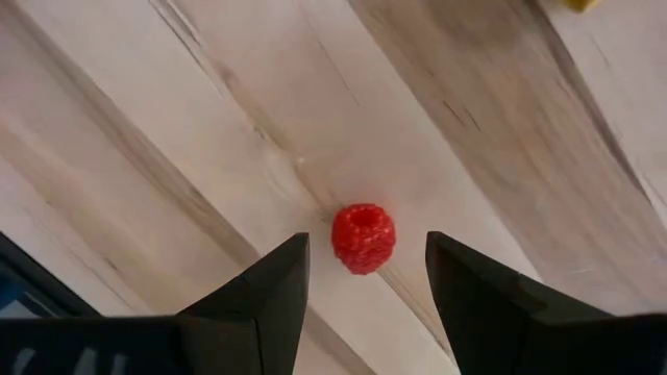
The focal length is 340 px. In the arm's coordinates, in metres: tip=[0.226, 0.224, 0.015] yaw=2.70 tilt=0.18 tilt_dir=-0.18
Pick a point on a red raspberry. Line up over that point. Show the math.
Red raspberry: at (364, 239)
Going straight down, the gripper lands at: (375, 231)
Offset right in the image: about -0.003 m
Offset up in the image: about -0.003 m
Image right, in the arm's axes = (cos(yaw), sin(yaw)) = (cos(2.70), sin(2.70)) = (-0.904, 0.427)
Image up, in the arm's axes = (-sin(yaw), cos(yaw)) = (-0.427, -0.904)
Move = offset right * image right + offset up * image up = -0.003 * (-0.904, 0.427) + (-0.003) * (-0.427, -0.904) = (0.004, 0.001) m
New position = tip + move = (0.226, 0.224) + (0.004, 0.001) = (0.230, 0.225) m
Length of the move = sqrt(0.004^2 + 0.001^2) = 0.004 m
Lined up already (within 0.02 m)? 0.004 < 0.02, so yes
